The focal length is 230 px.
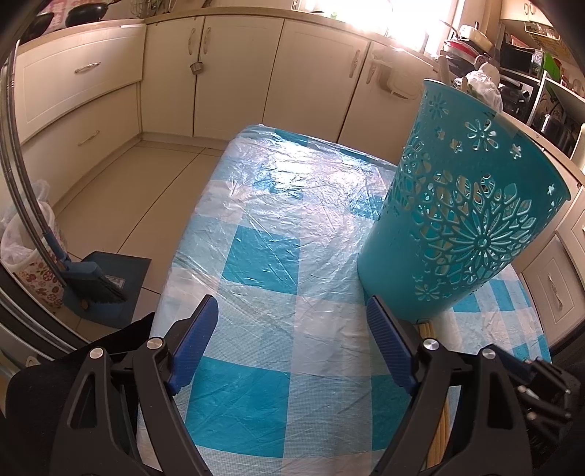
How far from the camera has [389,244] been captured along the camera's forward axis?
5.64 inches

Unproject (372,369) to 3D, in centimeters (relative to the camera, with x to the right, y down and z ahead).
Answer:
(5.7, 9.2, 13.0)

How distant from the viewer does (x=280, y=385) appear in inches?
4.46

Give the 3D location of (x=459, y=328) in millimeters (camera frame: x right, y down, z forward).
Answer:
(169, 91, 165)

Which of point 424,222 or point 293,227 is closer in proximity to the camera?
point 424,222

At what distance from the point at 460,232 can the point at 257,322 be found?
0.134 metres

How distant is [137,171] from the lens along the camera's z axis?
2.884ft

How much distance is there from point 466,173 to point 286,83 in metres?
0.997

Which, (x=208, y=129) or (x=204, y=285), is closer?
(x=204, y=285)

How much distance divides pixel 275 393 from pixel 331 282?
0.317ft

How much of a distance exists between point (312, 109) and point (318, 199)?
85.7cm

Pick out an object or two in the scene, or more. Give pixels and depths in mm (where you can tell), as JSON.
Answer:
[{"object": "teal cut-out basket", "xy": [461, 220], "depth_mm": 92}, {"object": "bagged bin", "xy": [22, 249]}, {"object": "blue-and-white checked table", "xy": [274, 256], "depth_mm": 180}]

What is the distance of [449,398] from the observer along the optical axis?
0.374ft

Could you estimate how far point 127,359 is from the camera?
6.7cm

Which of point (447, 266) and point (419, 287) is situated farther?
point (419, 287)

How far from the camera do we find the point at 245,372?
114 mm

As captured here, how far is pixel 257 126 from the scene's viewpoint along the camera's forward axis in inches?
13.40

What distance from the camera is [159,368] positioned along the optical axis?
66mm
